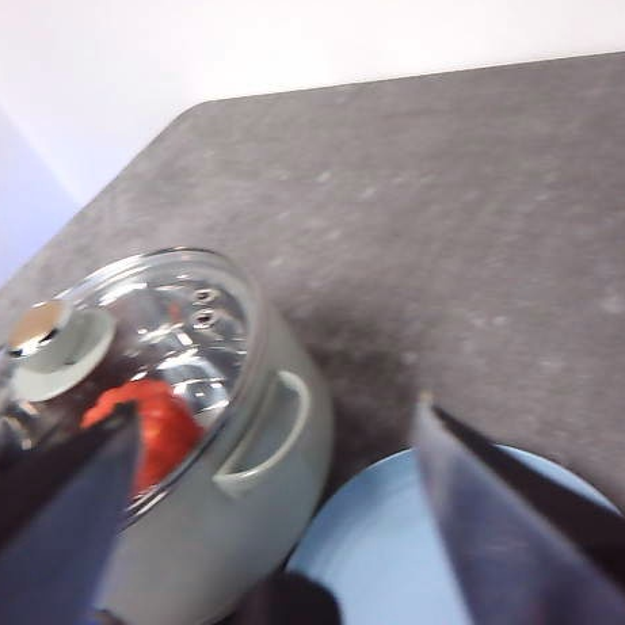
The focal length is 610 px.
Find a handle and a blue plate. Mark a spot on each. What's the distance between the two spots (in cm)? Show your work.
Handle: pixel (236, 483), depth ≈ 31.4 cm
Blue plate: pixel (372, 549), depth ≈ 37.8 cm
Offset across the image ≈ 9.9 cm
Depth offset = 37.8 - 31.4 = 6.4 cm
Straight-line distance = √(offset across the image² + depth offset²) = √(9.9² + 6.4²) = 11.8 cm
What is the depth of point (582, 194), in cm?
50.9
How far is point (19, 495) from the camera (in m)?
0.09
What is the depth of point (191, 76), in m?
1.01
